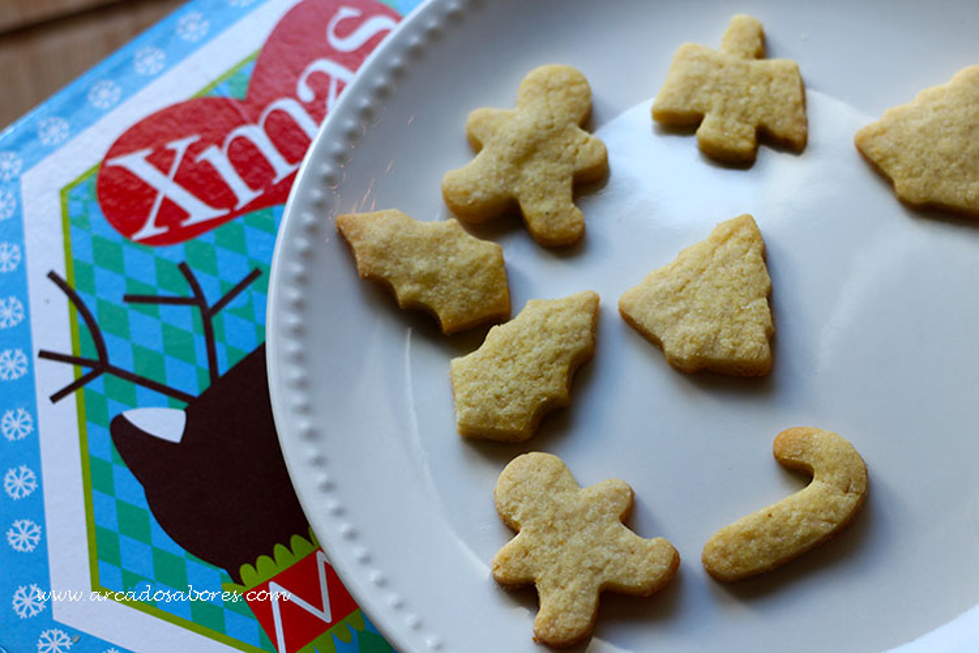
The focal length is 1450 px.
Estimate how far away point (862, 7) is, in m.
0.448
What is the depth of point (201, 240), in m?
0.474
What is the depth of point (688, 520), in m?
0.405
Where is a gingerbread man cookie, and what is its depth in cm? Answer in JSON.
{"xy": [572, 545], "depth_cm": 39.5}
